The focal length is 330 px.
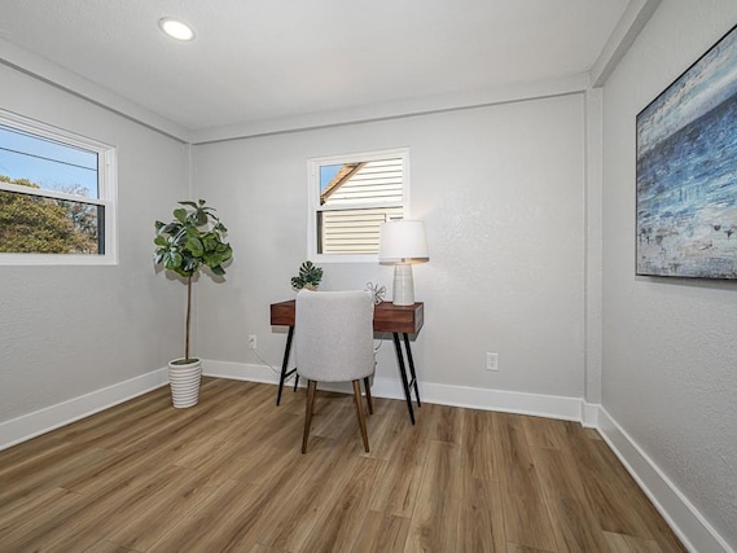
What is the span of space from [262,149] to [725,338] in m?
3.33

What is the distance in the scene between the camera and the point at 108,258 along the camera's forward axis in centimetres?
259

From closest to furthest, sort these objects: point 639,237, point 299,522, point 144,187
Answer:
point 299,522 < point 639,237 < point 144,187

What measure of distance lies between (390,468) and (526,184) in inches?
86.1

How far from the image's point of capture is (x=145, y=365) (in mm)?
2888

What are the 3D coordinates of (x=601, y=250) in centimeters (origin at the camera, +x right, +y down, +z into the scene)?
(161, -18, 237)

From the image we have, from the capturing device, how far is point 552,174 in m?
2.52

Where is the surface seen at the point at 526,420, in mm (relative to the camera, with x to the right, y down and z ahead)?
(1152, 1055, 2488)

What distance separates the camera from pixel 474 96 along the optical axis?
2594 millimetres

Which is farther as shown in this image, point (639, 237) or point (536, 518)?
point (639, 237)

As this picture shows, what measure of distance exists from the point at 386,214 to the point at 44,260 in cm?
254

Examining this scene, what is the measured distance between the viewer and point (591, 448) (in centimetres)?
209

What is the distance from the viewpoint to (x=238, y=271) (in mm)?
3246

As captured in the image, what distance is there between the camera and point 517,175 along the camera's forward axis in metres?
2.58

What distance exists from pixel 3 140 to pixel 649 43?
3.76 m

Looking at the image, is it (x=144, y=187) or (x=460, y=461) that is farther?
(x=144, y=187)

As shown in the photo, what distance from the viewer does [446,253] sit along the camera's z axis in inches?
108

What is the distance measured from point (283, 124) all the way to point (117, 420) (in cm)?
276

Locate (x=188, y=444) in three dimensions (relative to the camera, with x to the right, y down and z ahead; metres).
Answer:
(-1.15, 1.07, 2.05)

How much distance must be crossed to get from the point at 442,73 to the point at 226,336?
118 inches

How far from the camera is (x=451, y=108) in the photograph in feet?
8.70

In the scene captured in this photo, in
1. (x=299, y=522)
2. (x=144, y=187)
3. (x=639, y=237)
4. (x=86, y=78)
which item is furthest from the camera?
(x=144, y=187)
